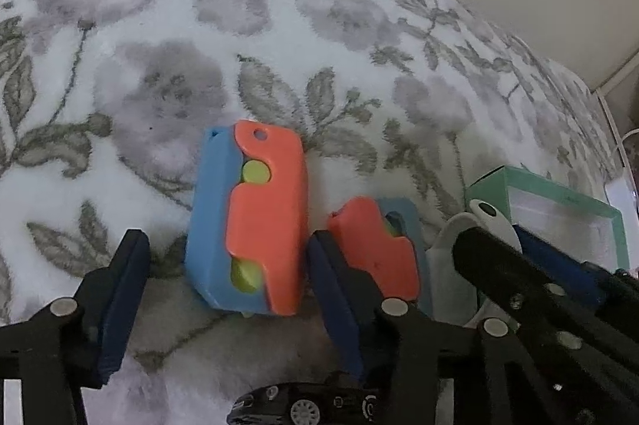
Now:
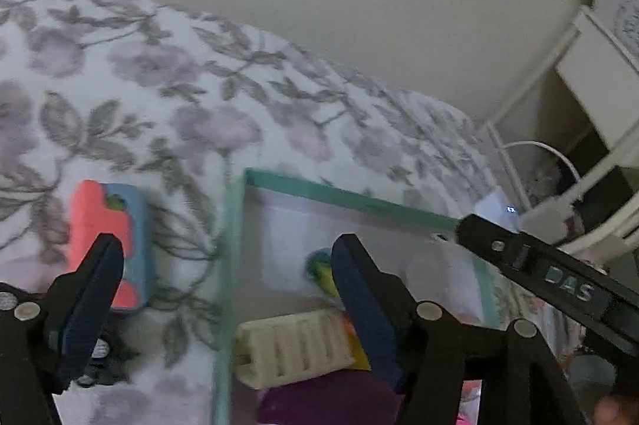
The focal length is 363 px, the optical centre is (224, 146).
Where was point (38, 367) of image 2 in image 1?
on the gripper
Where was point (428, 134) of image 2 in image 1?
[570, 108]
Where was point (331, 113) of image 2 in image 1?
[510, 86]
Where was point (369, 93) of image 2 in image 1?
[525, 61]
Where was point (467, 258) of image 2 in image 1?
[612, 245]
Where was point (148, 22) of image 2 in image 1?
out of view
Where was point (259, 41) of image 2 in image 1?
out of view
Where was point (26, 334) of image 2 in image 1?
on the gripper
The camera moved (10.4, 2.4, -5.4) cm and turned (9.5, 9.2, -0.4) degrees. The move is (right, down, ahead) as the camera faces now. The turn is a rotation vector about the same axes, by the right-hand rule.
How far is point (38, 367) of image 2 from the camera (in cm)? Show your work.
Same point in image 1: it moves with the camera, so can't triangulate
Depth by eye ≈ 5.7 cm
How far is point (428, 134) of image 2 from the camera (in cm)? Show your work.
Same point in image 1: (570, 108)
Lens distortion: too large to triangulate
Depth by eye ≈ 38.7 cm
